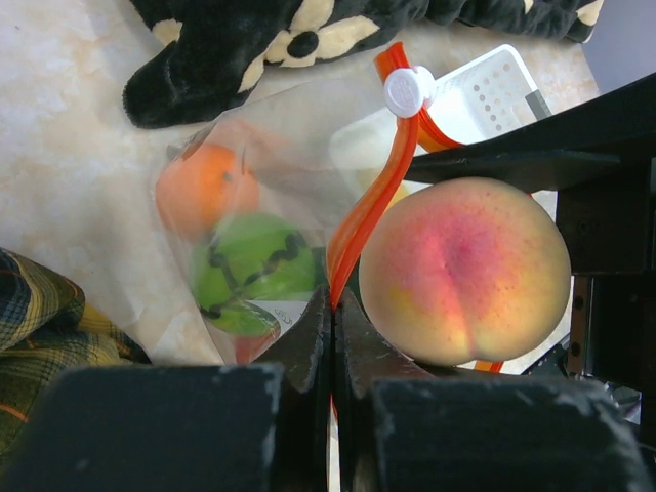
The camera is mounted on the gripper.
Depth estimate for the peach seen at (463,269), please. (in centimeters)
About 13.5 cm.
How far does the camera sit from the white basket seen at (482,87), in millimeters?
Maybe 512 mm.
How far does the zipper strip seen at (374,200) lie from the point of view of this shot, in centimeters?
The camera is 13.3 cm from the zipper strip seen at (374,200).
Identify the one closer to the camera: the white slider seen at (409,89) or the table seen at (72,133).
The white slider is nearer.
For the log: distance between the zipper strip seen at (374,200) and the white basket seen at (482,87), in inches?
Looks like 18.1 in.
